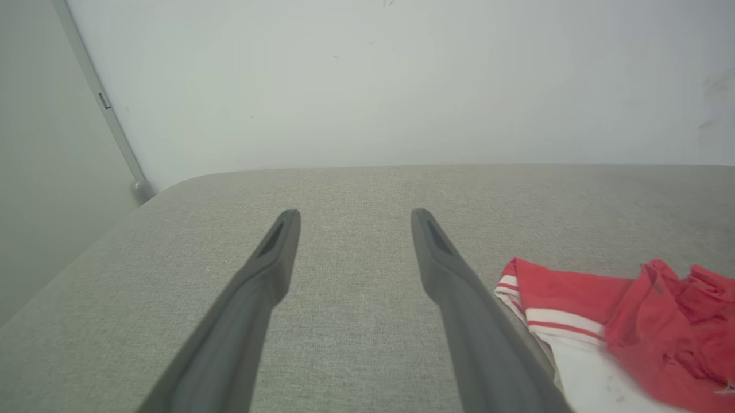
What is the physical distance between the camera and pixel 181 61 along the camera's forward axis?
60.8 centimetres

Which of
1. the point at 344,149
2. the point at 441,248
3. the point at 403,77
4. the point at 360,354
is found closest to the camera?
the point at 441,248

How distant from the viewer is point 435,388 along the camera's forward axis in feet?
0.598

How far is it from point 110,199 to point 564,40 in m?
1.084

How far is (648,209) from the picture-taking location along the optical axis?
330 millimetres

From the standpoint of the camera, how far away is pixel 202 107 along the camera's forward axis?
0.662m

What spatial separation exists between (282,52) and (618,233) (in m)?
0.640

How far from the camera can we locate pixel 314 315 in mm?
228

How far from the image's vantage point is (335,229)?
0.324m

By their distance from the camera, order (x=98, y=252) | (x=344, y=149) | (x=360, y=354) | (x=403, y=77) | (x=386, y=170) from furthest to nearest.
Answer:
(x=344, y=149) → (x=403, y=77) → (x=386, y=170) → (x=98, y=252) → (x=360, y=354)

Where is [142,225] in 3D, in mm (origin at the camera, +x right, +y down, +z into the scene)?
(-303, 39, 369)

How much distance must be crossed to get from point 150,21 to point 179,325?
65.9cm

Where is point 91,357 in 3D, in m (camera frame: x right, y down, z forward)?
(-0.217, 0.127, 0.206)

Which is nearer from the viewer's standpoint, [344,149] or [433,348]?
[433,348]

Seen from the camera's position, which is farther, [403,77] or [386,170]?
[403,77]

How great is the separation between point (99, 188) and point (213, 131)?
295 millimetres

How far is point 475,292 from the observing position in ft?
0.227

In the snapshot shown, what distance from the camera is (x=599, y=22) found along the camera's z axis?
52.7cm

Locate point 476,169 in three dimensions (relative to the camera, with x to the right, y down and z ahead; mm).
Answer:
(176, -44, 458)

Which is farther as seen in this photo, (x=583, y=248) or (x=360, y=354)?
(x=583, y=248)

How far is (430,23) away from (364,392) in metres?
0.607

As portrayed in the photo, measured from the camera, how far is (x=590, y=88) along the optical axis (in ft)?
1.935

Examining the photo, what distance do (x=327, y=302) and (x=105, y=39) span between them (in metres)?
0.780
